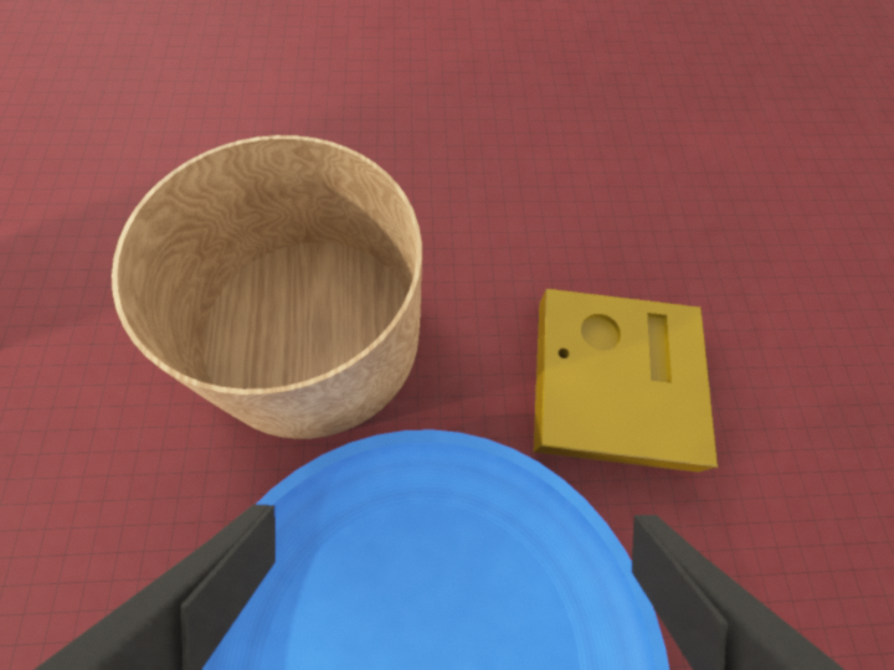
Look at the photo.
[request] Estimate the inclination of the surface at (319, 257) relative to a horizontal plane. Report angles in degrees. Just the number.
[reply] 0
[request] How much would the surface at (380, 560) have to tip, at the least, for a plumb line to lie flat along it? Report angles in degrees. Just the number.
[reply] 90
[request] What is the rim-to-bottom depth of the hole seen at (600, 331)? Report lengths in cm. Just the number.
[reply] 0.4
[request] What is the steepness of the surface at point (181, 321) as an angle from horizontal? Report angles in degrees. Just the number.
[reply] 89
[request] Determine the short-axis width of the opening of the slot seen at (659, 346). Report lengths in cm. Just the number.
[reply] 0.9
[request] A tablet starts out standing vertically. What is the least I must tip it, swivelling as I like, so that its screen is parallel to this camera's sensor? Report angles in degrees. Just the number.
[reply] 67
